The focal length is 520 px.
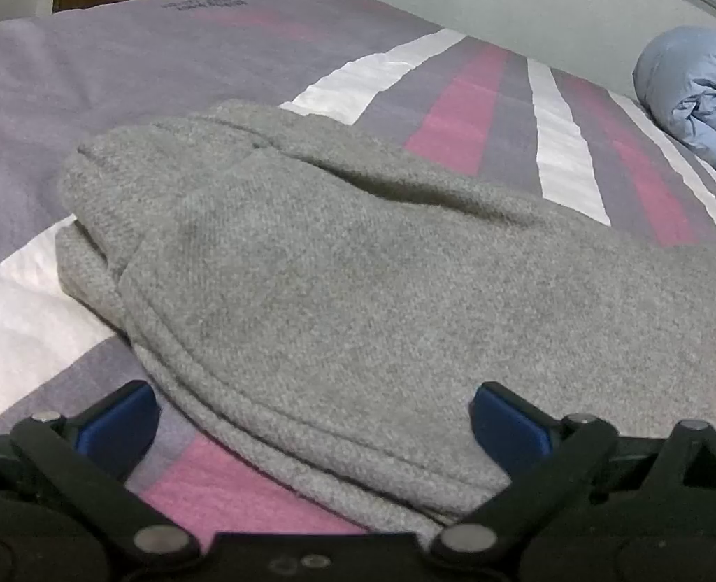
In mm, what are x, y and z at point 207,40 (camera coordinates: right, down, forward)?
(-144, -243, 448)

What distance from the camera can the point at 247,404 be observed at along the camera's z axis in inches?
5.03

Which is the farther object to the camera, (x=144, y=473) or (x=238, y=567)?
(x=144, y=473)

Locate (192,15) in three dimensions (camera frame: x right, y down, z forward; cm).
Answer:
(-18.9, -32.1, 52.4)

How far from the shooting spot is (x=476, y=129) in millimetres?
420

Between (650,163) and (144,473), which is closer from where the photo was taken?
(144,473)

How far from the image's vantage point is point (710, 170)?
0.665 meters

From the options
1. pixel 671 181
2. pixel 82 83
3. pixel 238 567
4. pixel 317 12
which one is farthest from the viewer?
pixel 317 12

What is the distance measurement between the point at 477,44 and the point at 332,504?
3.386 feet

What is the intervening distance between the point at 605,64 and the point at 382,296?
5.523 feet

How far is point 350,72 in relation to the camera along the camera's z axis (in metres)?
0.472

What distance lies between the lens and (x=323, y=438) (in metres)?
0.126

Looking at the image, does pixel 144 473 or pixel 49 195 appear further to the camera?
pixel 49 195

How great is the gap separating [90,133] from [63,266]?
127 millimetres

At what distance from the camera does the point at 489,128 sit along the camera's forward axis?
0.433 metres

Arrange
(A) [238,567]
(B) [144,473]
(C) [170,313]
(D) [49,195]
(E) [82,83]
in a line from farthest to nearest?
(E) [82,83] → (D) [49,195] → (C) [170,313] → (B) [144,473] → (A) [238,567]

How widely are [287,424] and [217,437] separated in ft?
0.063

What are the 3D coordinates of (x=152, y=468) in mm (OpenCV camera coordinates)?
(-50, 44, 116)

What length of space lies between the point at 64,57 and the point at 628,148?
590mm

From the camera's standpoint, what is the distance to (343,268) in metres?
0.175

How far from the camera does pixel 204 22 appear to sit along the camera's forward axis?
0.510 m

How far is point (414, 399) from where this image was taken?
5.89 inches

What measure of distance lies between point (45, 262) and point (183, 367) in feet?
0.255
